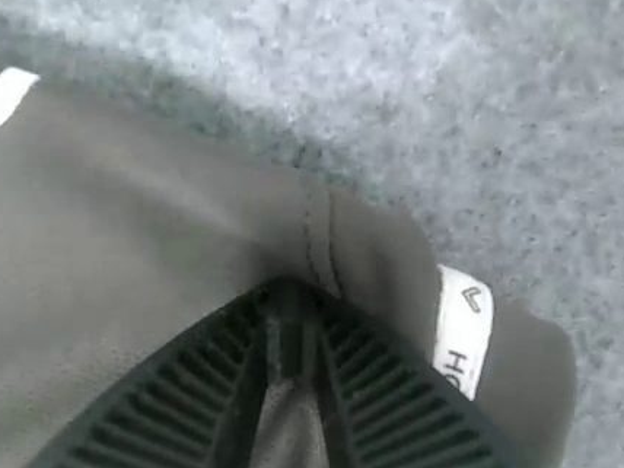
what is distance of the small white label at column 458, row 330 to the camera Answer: Looks like 12.6 cm.
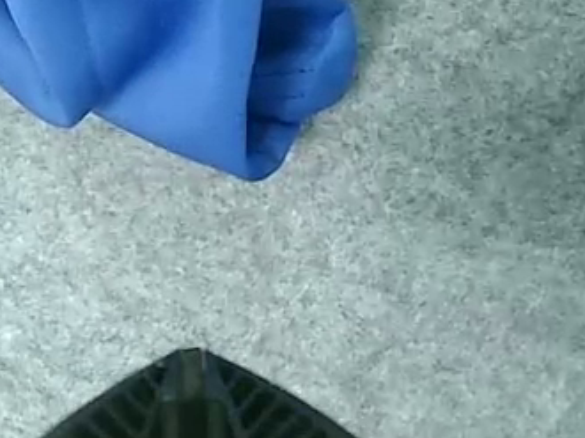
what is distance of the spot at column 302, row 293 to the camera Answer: Looks like 24.1 cm.
